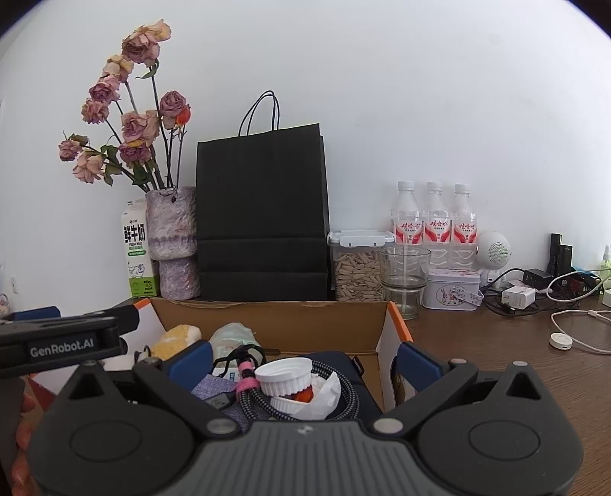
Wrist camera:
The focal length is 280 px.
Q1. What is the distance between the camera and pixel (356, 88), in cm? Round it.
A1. 52 centimeters.

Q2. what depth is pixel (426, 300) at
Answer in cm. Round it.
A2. 48 centimeters.

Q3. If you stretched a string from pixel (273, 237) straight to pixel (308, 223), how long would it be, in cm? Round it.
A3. 7 centimeters.

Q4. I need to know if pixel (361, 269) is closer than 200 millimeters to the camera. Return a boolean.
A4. False

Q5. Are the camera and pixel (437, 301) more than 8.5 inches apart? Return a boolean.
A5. True

